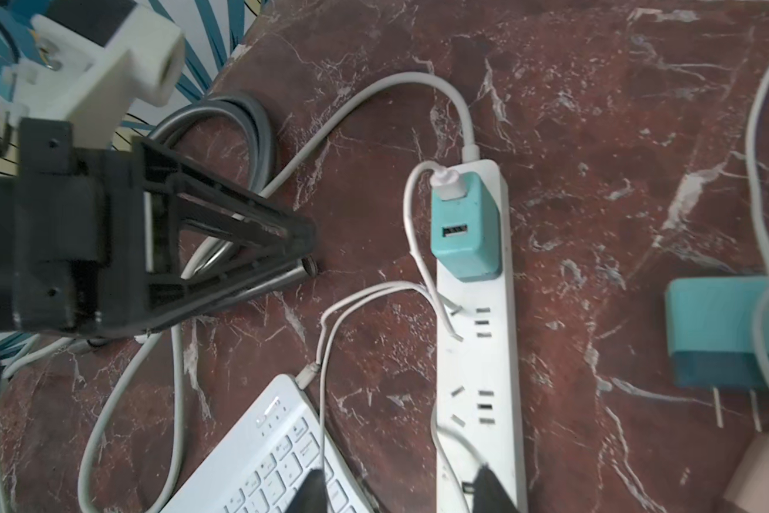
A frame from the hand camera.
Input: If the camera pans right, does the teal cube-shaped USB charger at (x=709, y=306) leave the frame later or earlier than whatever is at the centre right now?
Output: later
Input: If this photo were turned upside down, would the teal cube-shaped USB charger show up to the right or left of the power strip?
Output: left
